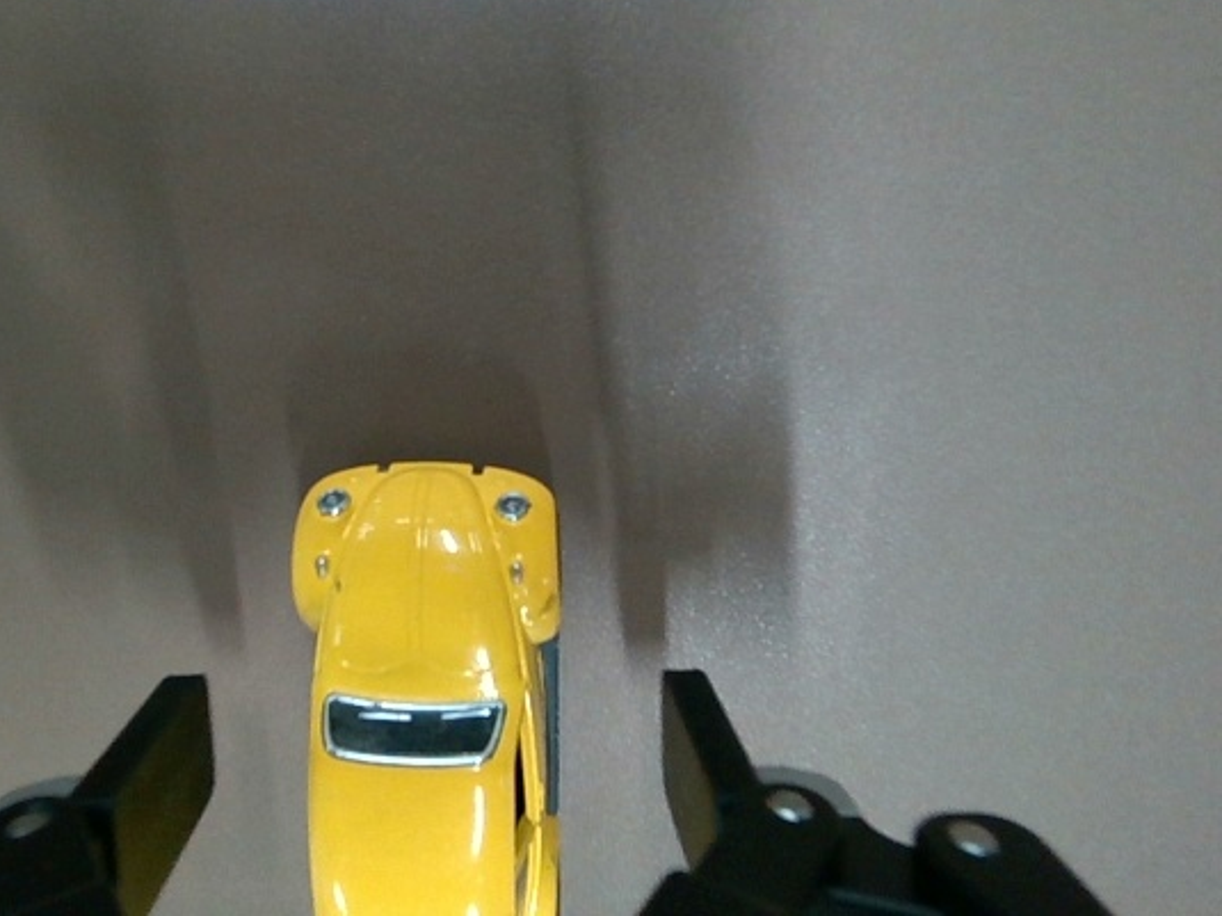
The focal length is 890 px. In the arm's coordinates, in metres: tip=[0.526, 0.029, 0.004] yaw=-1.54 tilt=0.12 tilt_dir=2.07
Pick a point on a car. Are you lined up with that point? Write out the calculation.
Car: at (423, 732)
Where the gripper would land: (438, 693)
Gap right in the image ≈ 0.003 m
Gap up in the image ≈ 0.014 m, after correcting for the viewing angle (in raw pixels, the point is below the landing spot)
Image right, in the arm's axes = (cos(yaw), sin(yaw)) = (cos(-1.54), sin(-1.54)) = (0.031, -1.000)
Image up, in the arm's axes = (-sin(yaw), cos(yaw)) = (1.000, 0.031)
Move = gap right × image right + gap up × image up = 0.003 × (0.031, -1.000) + 0.014 × (1.000, 0.031) = (0.014, -0.003) m
Goal = tip + move = (0.526, 0.029) + (0.014, -0.003) = (0.540, 0.026) m
Length of the move = √(0.014² + (-0.003)²) = 0.014 m
Lined up (within 0.02 m)? 0.014 < 0.02, so yes
